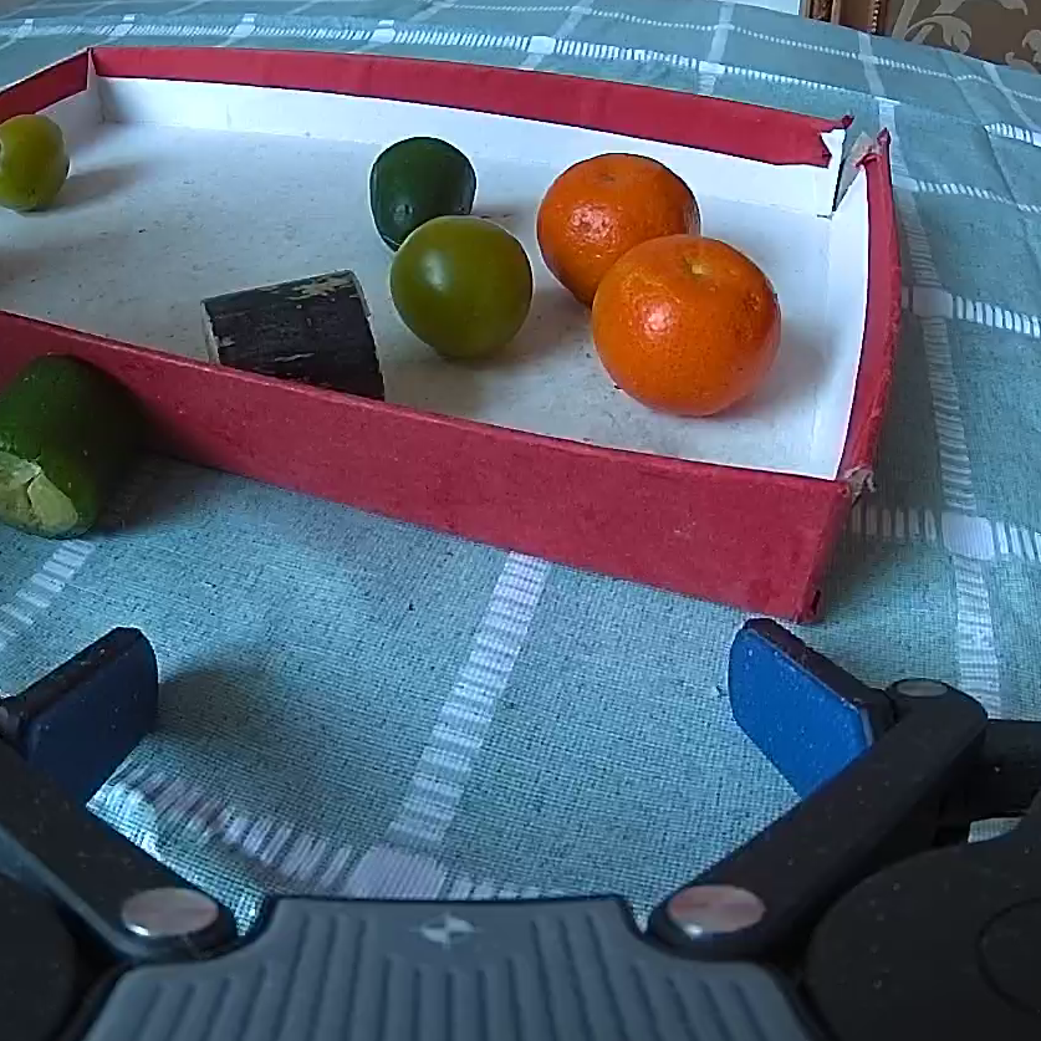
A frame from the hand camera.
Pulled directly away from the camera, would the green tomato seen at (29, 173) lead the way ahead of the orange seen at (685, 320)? yes
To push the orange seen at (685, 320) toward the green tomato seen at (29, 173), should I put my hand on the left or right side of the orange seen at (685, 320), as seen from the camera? right
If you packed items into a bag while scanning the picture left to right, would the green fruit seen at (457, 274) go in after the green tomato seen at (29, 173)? yes
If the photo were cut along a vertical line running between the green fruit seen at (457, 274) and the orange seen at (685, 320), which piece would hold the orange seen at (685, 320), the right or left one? right
